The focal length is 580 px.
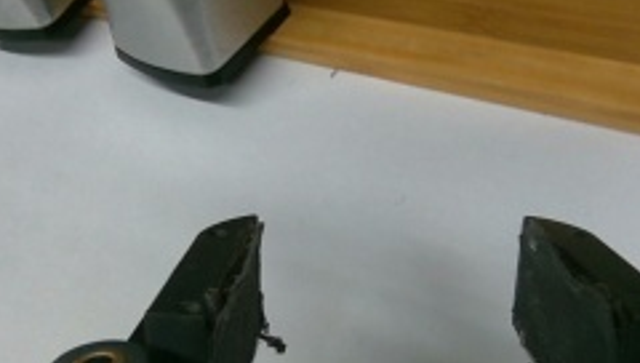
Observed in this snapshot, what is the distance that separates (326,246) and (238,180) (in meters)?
0.041

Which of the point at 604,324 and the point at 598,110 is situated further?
the point at 598,110

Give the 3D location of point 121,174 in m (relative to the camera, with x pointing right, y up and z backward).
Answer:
(-0.069, 0.002, -0.205)

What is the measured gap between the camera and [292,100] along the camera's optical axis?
21.3 cm

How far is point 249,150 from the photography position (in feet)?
0.660

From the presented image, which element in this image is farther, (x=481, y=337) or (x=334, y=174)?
(x=334, y=174)

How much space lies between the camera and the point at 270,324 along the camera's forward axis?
161mm

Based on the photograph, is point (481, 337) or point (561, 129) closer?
point (481, 337)

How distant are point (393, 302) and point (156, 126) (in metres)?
0.112

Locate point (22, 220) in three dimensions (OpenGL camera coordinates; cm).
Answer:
(-10.1, -1.3, -20.0)

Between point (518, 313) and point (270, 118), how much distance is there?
12.8 centimetres

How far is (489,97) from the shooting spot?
0.194 meters

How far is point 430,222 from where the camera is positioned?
0.563 feet

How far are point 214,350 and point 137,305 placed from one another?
0.110m

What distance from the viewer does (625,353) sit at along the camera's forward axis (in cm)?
6.7

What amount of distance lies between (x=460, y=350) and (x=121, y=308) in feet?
0.324

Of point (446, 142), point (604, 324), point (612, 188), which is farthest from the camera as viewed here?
point (446, 142)

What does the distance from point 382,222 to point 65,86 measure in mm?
146

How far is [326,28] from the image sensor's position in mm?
220

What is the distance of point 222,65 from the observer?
0.670 ft

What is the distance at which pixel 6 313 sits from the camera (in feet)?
0.583

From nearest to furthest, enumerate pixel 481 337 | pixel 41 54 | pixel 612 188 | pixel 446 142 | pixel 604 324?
1. pixel 604 324
2. pixel 481 337
3. pixel 612 188
4. pixel 446 142
5. pixel 41 54

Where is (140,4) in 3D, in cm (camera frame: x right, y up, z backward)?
(-5.7, 5.6, -19.1)
